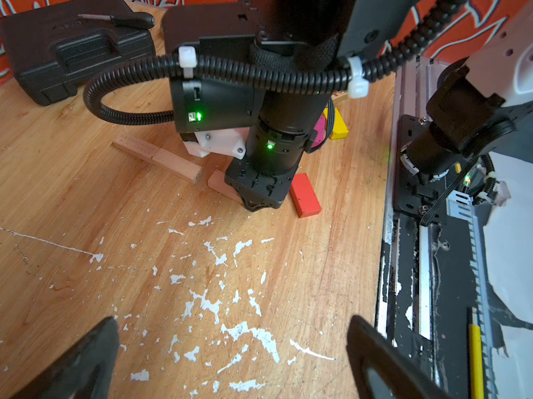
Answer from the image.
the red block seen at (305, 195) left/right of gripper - Right.
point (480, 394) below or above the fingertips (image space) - Below.
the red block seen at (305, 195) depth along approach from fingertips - 0.237 metres.
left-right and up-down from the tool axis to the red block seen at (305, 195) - 0.105 metres right, 0.061 metres down.
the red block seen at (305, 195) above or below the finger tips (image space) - Above.
